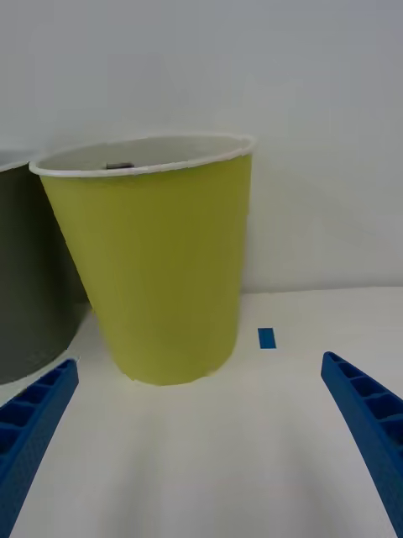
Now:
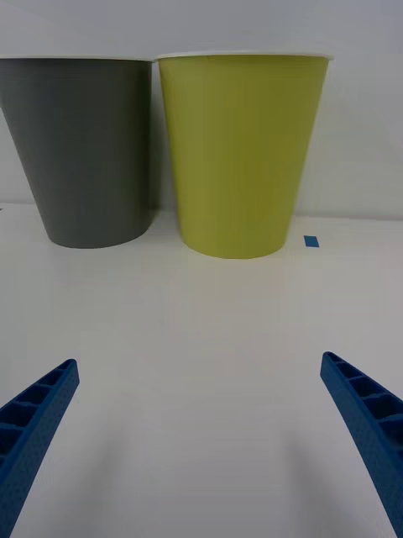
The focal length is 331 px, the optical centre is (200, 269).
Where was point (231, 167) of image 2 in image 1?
[146, 292]
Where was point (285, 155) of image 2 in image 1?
[213, 270]
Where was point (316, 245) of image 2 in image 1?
[272, 343]
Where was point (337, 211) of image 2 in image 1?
[297, 281]
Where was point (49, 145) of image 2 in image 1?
out of view
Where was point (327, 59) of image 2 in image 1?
[249, 154]
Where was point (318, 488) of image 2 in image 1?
out of view
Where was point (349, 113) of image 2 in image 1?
[295, 179]
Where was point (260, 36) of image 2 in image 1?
[179, 105]
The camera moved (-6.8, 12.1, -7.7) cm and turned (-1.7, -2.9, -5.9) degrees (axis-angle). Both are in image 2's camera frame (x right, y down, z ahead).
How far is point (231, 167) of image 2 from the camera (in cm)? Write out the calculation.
Same point in image 1: (146, 292)
Lens distortion: small
With the camera's turn undone = (146, 292) rotated by (1.7, 2.9, 5.9) degrees = (162, 277)
Disparity in y = 277 - 167 = 110 px
Pixels from centre = 277 - 269 = 8 px
Depth = (focal length * move down - pixels from centre * move ahead) / disparity = (331 * 12.1 - 8 * (-7.7)) / 110 = (4005.1 - (-61.6)) / 110 = 4066.7 / 110 = 37.0 cm
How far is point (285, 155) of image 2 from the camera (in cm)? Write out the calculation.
Same point in image 1: (213, 270)
Lens distortion: small
With the camera's turn undone = (213, 270) rotated by (1.7, 2.9, 5.9) degrees = (230, 262)
Disparity in y = 262 - 155 = 107 px
Pixels from centre = 262 - 269 = -7 px
Depth = (focal length * move down - pixels from centre * move ahead) / disparity = (331 * 12.1 - (-7) * (-7.7)) / 107 = (4005.1 - 53.9) / 107 = 3951.2 / 107 = 36.9 cm
